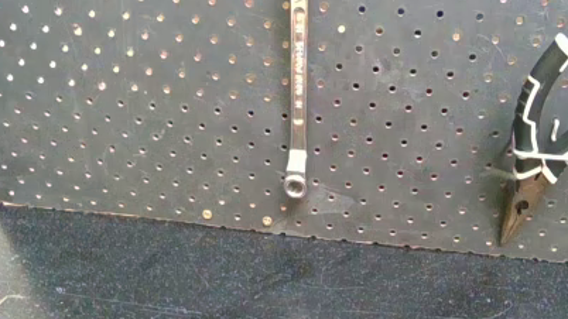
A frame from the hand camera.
| camera-to-spot at pixel (x=130, y=194) distance (centimeters) | 40.6 |
| camera-to-wrench at (x=298, y=59) distance (centimeters) | 32.3 |
| camera-to-pegboard at (x=91, y=74) distance (centimeters) | 36.9 |
| camera-to-pliers at (x=527, y=170) distance (centimeters) | 29.9 |
| camera-to-spot at pixel (x=332, y=253) distance (centimeters) | 36.9 |
